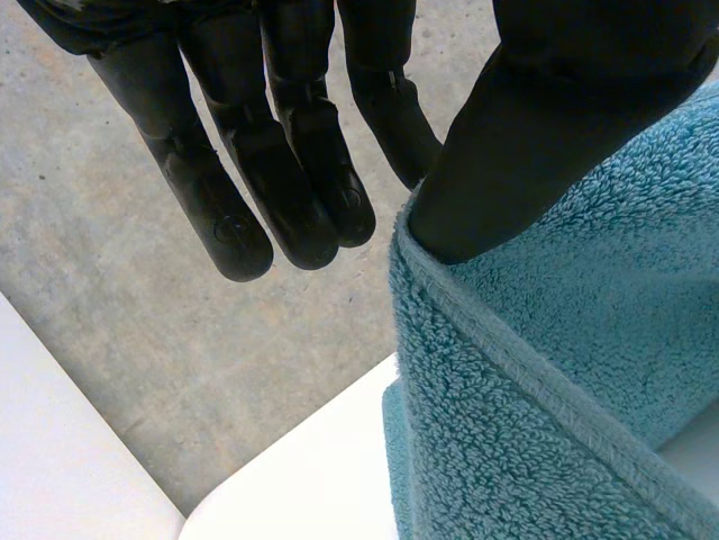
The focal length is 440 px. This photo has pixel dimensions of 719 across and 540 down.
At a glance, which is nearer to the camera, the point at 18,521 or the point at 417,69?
the point at 18,521

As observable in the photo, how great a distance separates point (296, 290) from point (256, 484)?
0.251 metres

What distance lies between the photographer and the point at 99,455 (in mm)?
518

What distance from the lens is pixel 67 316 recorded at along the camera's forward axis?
57.7cm

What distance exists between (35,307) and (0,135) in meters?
0.224

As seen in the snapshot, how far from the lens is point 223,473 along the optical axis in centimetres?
61.2

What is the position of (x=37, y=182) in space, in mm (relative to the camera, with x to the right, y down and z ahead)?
(-420, -118, 568)

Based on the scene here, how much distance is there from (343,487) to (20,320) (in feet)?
1.498

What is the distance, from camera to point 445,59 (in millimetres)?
655

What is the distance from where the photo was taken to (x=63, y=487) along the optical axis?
0.438 metres

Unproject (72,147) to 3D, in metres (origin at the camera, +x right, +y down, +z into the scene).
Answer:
(-0.378, -0.165, 0.574)

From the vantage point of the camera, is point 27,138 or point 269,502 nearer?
point 269,502

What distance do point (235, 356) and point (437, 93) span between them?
0.481 m

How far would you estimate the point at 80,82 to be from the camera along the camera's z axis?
22.59 inches

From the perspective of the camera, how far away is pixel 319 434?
1.790 ft

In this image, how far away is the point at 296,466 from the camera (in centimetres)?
50.7

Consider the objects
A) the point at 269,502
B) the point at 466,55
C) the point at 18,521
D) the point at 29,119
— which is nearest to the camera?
the point at 18,521

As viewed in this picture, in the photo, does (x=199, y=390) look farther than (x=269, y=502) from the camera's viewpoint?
Yes

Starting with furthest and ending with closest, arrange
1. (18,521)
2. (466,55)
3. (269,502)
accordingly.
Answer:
(466,55) > (269,502) > (18,521)

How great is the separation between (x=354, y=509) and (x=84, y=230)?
0.490m

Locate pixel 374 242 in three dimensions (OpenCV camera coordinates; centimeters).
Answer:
(2.0, -4.5, 64.1)

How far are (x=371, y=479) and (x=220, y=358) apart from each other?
31.1cm

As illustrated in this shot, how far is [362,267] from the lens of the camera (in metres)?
0.640
